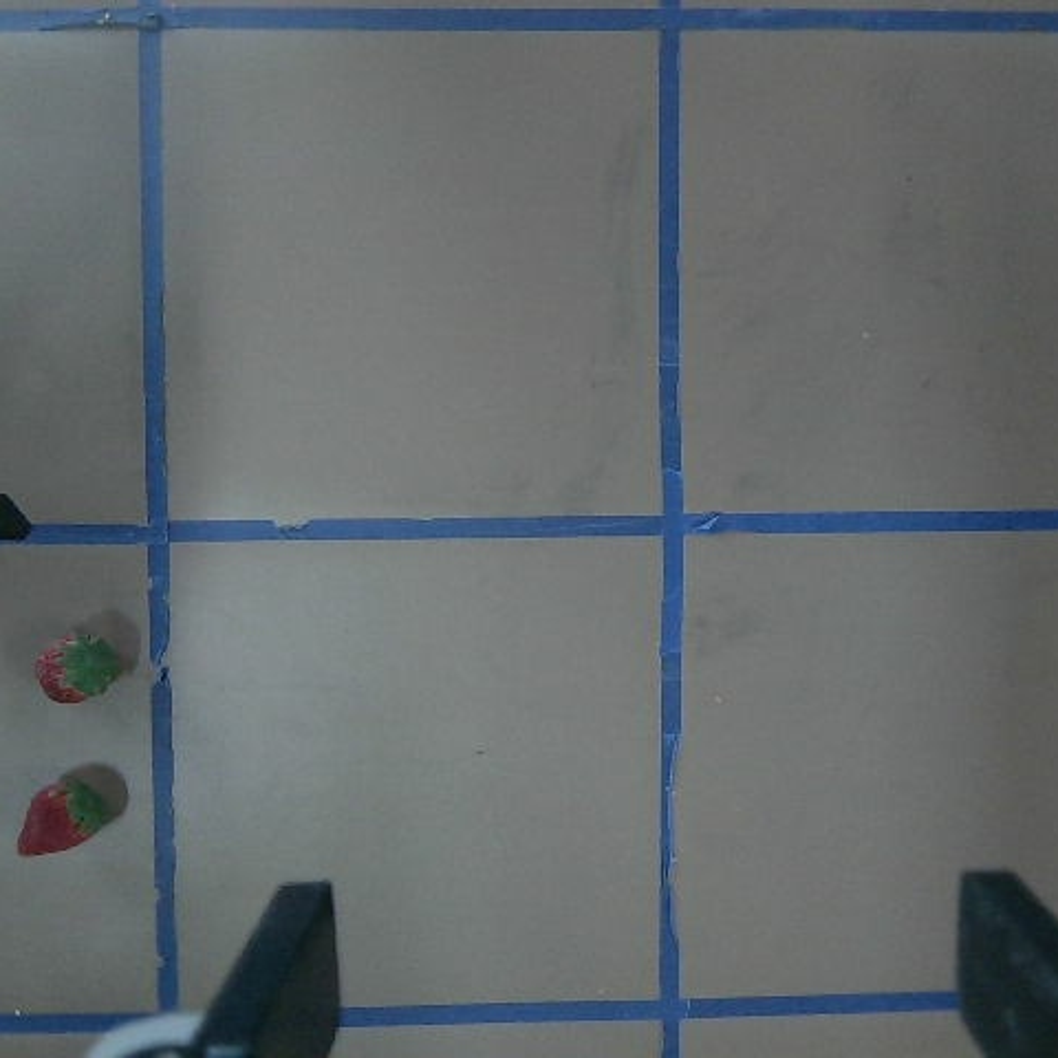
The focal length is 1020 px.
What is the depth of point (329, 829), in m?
0.493
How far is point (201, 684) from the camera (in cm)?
48.7
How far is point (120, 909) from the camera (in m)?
0.490
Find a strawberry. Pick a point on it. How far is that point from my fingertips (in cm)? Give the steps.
Where the fingertips would meet: pixel (640, 901), depth ≈ 16.0 cm
Strawberry: pixel (78, 666), depth ≈ 46.7 cm
Ahead = object depth - fingertip depth = 46.7 - 16.0 = 30.7 cm
Right of the fingertips ≈ -23.4 cm
Down from the fingertips ≈ 0.3 cm
Distance = √(ahead² + right² + down²) = √(30.7² + (-23.4)² + 0.3²) = 38.6 cm
